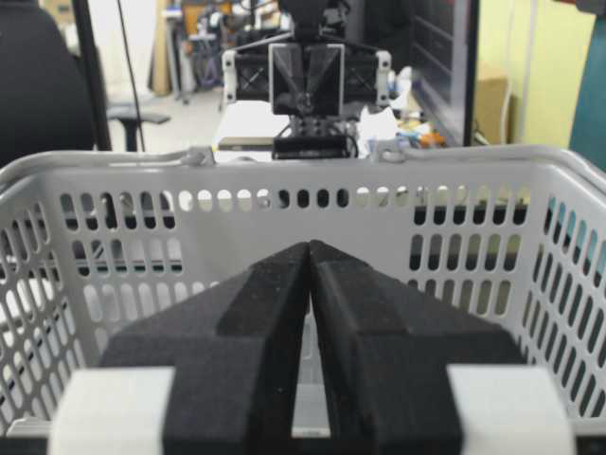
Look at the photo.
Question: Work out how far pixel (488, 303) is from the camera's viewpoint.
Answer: ~422 mm

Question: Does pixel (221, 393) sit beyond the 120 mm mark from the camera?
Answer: no

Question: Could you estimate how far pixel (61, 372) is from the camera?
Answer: ~384 mm

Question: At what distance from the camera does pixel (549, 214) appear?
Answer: ~394 mm

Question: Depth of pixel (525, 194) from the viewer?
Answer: ~407 mm

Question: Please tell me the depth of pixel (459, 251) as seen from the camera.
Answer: ~419 mm

